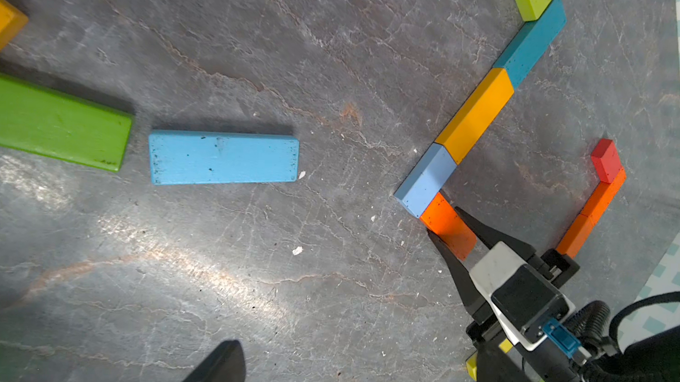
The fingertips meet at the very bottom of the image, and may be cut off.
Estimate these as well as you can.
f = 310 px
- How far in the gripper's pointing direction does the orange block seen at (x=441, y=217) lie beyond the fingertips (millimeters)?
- Something like 193 mm.
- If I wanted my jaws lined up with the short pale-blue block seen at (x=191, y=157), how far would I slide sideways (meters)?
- Approximately 0.099 m to the left.
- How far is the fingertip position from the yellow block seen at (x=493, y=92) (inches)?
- 10.4 in in a straight line.
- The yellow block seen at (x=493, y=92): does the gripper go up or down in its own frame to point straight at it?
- Shift up.
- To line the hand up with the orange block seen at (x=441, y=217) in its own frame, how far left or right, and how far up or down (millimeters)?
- The gripper should go 82 mm to the right and 74 mm down.
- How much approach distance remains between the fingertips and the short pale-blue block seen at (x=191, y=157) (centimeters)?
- Roughly 11.0 cm ahead of the tips.
